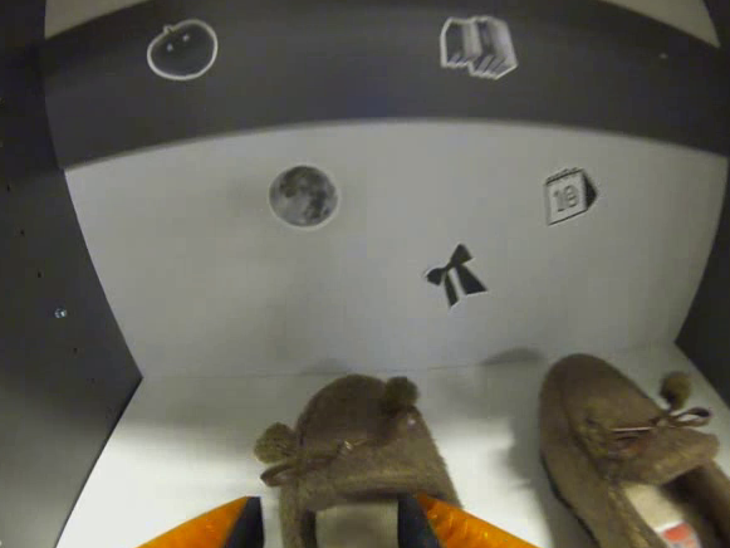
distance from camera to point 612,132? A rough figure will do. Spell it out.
nine inches
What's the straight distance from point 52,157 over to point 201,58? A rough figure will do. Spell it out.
five inches
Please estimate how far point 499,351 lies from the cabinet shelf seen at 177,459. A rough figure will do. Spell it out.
ten inches
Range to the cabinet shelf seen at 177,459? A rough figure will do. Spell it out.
nine inches
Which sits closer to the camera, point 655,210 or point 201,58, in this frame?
point 201,58
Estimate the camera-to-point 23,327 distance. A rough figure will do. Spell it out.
seven inches
